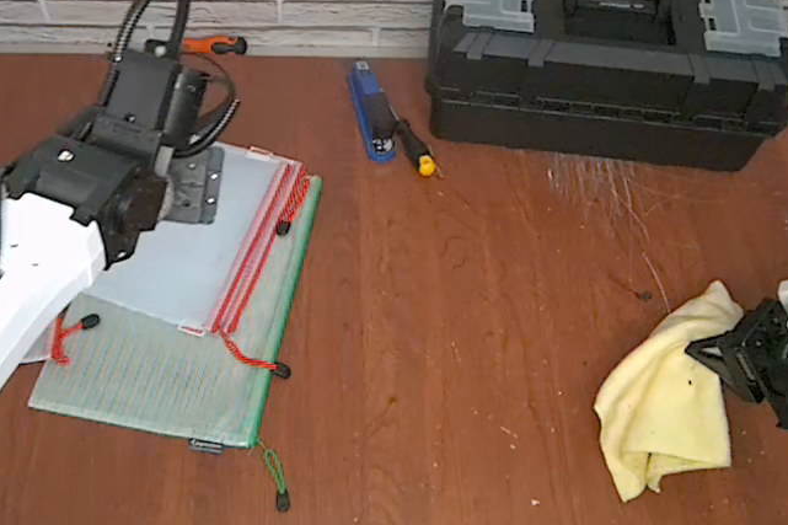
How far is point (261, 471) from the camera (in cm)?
87.2
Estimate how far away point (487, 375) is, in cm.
93.8
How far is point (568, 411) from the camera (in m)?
0.91
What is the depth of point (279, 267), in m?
1.02
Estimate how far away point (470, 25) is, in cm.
101.9
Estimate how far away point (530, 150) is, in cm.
112.1
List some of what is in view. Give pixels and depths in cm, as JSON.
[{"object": "black plastic toolbox", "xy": [539, 53], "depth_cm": 100.0}, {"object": "blue utility knife", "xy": [380, 123], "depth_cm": 108.6}, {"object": "yellow black screwdriver", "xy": [424, 161], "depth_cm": 108.7}]
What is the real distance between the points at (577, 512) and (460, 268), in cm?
28.4
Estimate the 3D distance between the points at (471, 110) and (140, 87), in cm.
51.9
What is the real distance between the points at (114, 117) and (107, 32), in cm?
66.7
